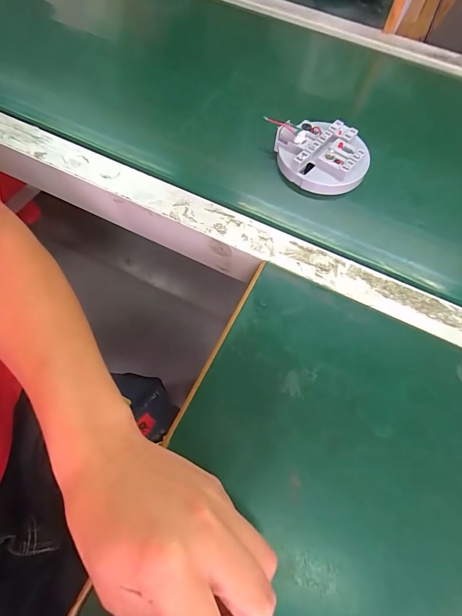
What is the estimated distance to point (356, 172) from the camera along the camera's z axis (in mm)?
356

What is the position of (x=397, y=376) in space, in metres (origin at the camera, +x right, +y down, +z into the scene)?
(0.135, 0.055, 0.272)

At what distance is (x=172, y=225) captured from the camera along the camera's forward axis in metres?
0.342

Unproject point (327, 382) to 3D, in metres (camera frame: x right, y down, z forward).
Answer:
(0.078, 0.059, 0.270)

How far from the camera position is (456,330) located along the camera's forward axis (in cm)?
29.4

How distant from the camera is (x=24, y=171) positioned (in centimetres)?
40.1

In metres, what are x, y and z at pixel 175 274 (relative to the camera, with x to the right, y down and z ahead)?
(-0.215, -0.132, 1.312)

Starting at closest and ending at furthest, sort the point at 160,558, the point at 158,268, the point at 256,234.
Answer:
the point at 160,558, the point at 256,234, the point at 158,268

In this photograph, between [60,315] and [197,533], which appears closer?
[197,533]

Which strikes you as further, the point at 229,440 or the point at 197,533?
the point at 229,440

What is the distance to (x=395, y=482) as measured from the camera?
24.3 centimetres

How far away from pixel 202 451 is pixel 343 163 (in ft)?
1.035

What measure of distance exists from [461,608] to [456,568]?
0.020 m

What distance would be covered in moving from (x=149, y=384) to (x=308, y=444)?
0.234 meters

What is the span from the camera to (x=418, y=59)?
1.618 feet

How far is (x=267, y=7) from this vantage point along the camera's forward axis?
1.741 ft

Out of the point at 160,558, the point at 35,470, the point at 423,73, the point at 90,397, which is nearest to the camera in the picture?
the point at 160,558

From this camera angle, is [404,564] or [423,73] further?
[423,73]

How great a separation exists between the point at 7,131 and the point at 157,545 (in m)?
0.441

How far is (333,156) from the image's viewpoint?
14.01 inches

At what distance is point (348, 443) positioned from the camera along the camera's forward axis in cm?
25.2

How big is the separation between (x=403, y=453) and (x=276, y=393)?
0.101m
